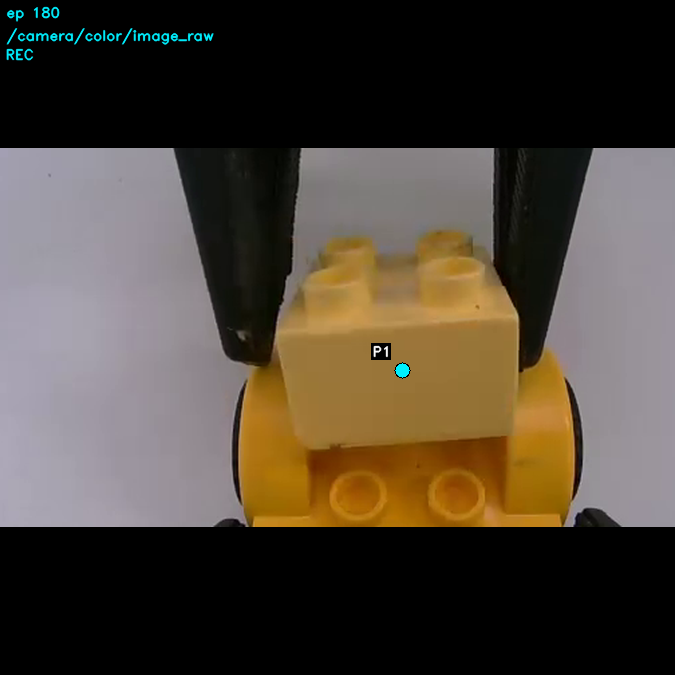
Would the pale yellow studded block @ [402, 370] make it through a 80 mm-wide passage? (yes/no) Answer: Yes.
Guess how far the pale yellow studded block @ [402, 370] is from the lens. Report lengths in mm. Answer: Around 75 mm.
